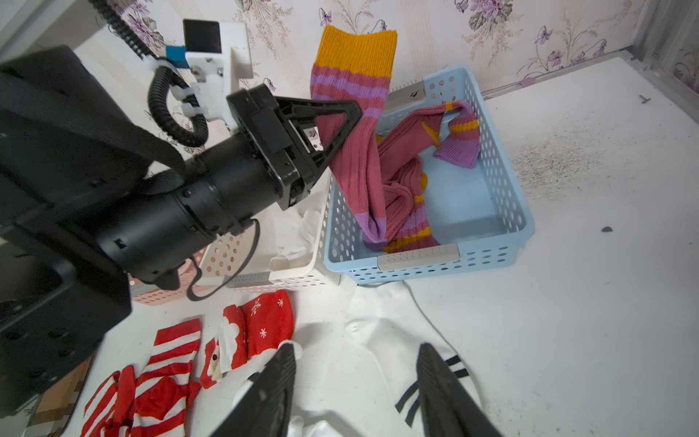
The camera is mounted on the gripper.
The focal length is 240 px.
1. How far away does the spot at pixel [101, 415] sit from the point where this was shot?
approximately 38.2 cm
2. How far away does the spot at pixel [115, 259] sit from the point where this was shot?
approximately 14.3 cm
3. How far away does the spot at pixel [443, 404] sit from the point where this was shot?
approximately 6.7 cm
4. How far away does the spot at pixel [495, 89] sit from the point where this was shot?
approximately 46.3 cm
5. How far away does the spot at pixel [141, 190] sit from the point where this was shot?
approximately 14.9 cm
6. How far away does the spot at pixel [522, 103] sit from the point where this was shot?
approximately 39.6 cm
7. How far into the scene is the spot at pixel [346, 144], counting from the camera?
approximately 21.7 cm
